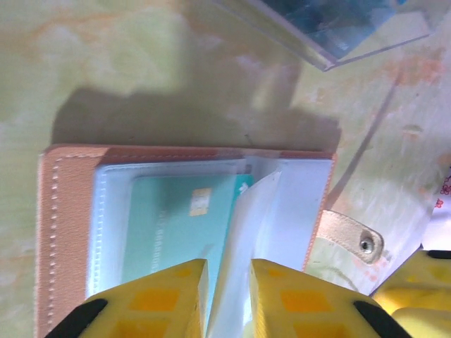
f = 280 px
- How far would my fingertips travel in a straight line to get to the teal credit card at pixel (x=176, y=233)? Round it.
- 1 in
